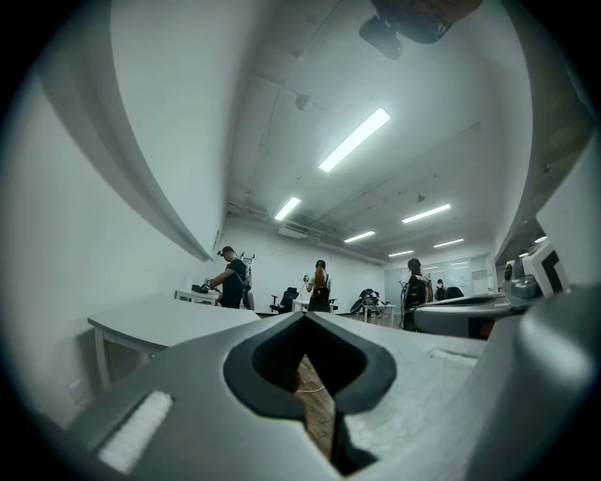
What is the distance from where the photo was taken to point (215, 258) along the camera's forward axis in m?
3.861

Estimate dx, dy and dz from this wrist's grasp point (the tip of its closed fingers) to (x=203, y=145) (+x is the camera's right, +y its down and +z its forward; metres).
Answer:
(-0.907, -0.945, 0.883)

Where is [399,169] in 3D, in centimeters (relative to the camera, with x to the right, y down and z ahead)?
(203.7, -150.8, 240.2)

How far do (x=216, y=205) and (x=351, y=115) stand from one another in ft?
9.003

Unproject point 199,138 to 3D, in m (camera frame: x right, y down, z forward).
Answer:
(-0.840, -0.857, 0.862)

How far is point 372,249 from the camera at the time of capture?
6343 millimetres

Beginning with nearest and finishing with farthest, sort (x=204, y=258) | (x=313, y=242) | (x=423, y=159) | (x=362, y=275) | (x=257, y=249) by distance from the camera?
(x=423, y=159)
(x=204, y=258)
(x=257, y=249)
(x=313, y=242)
(x=362, y=275)

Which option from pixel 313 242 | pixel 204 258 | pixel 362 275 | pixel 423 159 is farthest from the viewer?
pixel 362 275

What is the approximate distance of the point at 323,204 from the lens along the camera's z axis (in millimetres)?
3972

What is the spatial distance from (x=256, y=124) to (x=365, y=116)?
1.645m

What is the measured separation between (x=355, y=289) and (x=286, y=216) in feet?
14.941

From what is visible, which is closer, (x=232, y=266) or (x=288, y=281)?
(x=232, y=266)

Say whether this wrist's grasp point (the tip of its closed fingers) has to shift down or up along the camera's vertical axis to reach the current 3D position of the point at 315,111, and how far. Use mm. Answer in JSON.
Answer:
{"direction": "up", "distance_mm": 1935}

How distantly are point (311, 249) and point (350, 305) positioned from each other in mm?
3138

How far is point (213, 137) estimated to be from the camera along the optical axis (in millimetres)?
1151

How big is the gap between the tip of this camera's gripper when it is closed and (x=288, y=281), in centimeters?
490.4

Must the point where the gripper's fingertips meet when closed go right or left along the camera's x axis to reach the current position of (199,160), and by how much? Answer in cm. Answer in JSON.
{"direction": "left", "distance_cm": 96.1}

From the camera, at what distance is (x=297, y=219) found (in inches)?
192.33

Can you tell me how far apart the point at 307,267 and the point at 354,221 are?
7.989 feet

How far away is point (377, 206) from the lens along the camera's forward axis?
3.820 m

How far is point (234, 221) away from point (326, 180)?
319.7cm

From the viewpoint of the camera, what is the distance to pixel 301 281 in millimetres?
5054

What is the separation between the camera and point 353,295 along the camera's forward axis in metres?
6.042

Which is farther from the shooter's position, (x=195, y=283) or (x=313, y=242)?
(x=313, y=242)

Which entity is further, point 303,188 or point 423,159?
point 303,188

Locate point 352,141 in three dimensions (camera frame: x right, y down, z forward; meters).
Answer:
(0.658, -1.297, 1.535)

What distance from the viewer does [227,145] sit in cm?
177.1
